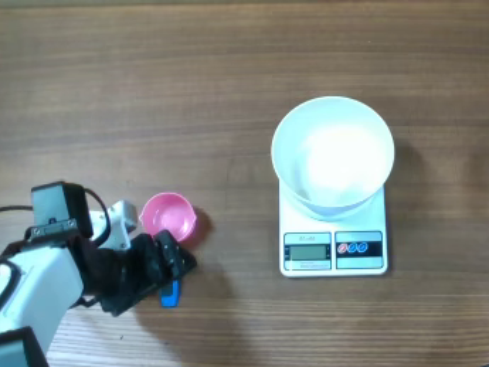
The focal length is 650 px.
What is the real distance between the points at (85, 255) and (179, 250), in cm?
20.4
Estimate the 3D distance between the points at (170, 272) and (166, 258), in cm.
1.9
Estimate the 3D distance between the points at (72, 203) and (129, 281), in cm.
11.6
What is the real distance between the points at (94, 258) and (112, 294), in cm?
10.0
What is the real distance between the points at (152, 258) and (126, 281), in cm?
4.2
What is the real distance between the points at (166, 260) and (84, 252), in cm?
16.3
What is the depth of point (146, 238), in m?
0.805
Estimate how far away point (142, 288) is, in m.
0.804
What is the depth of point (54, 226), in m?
0.709
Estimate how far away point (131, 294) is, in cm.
81.0
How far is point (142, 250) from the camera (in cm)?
80.6
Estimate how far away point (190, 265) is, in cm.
86.9
